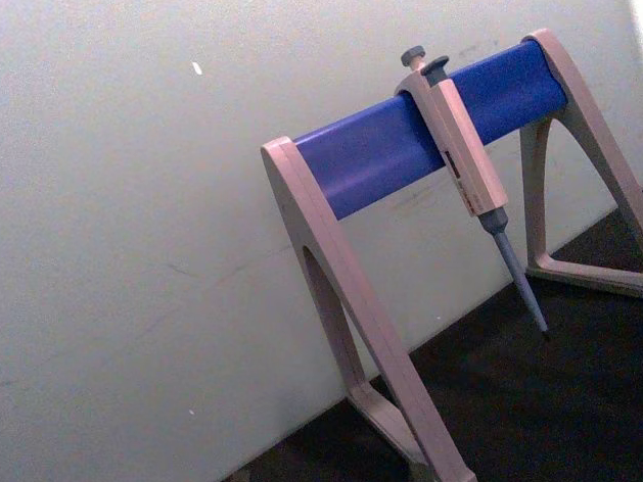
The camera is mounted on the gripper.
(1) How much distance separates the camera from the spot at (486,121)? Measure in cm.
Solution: 31.2 centimetres.
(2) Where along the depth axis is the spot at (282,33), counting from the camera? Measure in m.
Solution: 0.401 metres.
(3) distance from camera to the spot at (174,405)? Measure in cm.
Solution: 41.6 centimetres.
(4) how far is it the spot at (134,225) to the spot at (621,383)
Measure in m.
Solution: 0.443 metres.
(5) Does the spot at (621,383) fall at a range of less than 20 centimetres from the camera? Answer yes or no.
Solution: No.
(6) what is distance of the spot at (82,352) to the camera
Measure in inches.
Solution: 15.0 inches.
